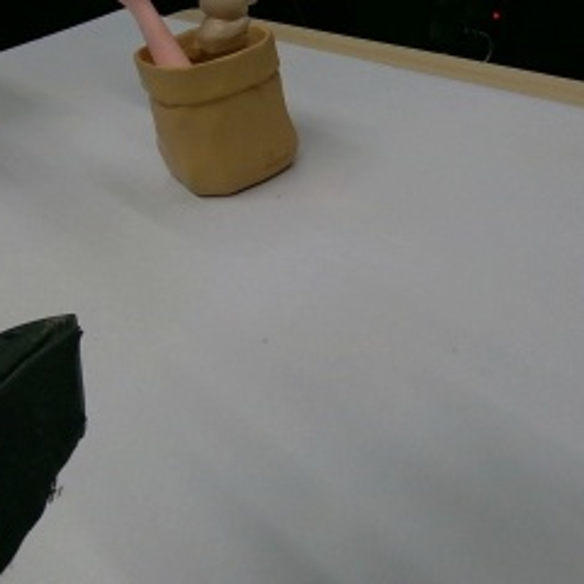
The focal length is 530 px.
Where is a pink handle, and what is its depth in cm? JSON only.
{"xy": [166, 52], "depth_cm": 28.6}
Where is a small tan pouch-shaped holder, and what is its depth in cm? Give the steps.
Position in the image: (227, 137)
Opposite edges: (155, 127), (282, 93)
Size in pixels = √((282 − 155)² + (127 − 93)²) = 131 px
Physical size ≈ 7.3 cm
Distance from the camera = focal length × physical size / size in pixels = 530 × 7.3 / 131 = 29.5 cm
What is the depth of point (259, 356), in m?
0.222
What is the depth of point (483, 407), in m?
0.192
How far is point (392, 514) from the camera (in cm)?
16.8
